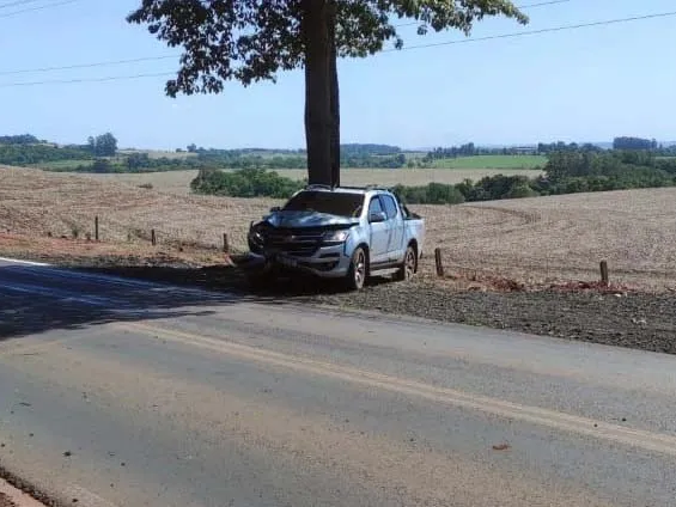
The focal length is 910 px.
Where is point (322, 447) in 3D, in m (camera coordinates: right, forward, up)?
(-0.11, 6.18, -1.32)

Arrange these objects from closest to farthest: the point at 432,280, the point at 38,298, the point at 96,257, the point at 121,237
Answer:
1. the point at 38,298
2. the point at 432,280
3. the point at 96,257
4. the point at 121,237

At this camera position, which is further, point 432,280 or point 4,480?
point 432,280

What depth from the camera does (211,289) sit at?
15990 millimetres

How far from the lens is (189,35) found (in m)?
20.0

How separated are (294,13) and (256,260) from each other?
7021 millimetres

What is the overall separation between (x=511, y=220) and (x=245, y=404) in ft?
132

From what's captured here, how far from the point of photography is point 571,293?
50.1 feet

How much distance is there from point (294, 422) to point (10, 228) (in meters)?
34.7

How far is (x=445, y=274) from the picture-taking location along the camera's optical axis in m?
21.0

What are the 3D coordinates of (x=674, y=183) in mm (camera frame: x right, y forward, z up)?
(29001, 78212, 6037)

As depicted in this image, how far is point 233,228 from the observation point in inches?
1650

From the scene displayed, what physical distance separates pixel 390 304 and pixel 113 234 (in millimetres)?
25557

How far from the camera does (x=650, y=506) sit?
4957 millimetres

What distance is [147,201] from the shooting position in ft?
174

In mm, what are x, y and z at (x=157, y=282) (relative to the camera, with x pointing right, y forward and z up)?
(-3323, 16863, -540)

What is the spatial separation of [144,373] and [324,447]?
3.04m

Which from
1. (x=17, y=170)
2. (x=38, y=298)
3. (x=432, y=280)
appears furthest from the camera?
(x=17, y=170)

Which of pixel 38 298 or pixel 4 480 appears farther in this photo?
pixel 38 298

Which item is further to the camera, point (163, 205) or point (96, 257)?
point (163, 205)

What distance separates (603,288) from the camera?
16.2 metres

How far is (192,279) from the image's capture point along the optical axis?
1757cm

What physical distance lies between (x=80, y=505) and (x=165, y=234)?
111 ft
